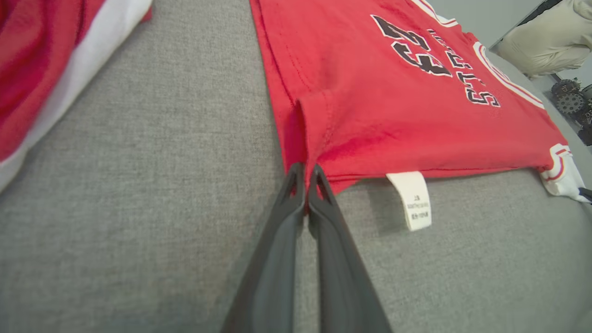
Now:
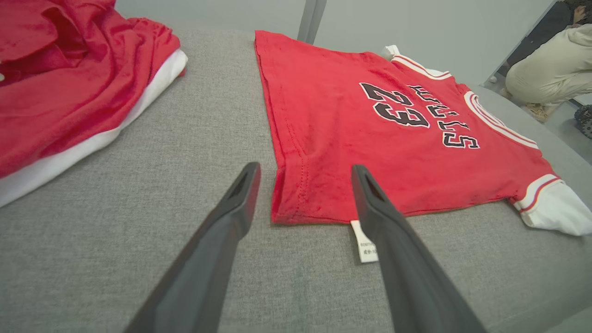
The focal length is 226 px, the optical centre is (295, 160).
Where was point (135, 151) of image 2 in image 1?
[63, 198]
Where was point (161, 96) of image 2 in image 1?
[109, 66]
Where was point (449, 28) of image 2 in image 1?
out of view
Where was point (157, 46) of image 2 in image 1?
out of view
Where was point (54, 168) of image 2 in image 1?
out of view
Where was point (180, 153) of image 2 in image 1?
[158, 195]
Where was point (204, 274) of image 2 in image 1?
on the gripper
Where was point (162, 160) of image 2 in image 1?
[122, 216]
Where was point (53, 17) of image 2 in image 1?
out of view
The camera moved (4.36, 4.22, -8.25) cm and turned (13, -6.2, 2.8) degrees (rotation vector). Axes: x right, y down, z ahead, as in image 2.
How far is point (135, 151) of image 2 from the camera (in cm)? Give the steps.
In image 1: (63, 198)
Lens distortion: too large to triangulate
Estimated depth: about 16.3 cm
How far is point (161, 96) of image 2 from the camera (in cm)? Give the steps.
In image 1: (109, 66)
Lens distortion: too large to triangulate
Estimated depth: about 20.3 cm
